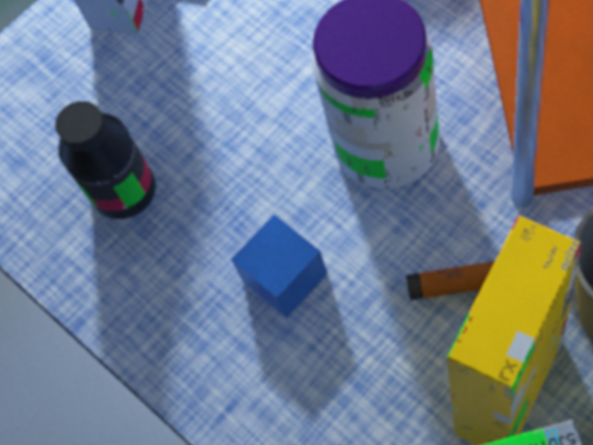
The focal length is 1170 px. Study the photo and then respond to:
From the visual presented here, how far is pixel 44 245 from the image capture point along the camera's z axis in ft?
2.738

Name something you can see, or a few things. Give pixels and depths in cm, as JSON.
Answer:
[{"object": "cube", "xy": [280, 265], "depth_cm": 75.7}, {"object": "bottle", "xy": [103, 160], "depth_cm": 76.5}]

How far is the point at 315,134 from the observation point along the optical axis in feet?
2.751

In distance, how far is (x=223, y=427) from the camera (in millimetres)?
764

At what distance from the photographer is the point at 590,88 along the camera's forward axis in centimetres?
80.5

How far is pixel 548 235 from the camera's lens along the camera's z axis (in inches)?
23.70

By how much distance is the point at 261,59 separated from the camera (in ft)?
2.853

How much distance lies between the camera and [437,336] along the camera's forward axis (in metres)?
0.766

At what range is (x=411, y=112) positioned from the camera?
0.720 meters
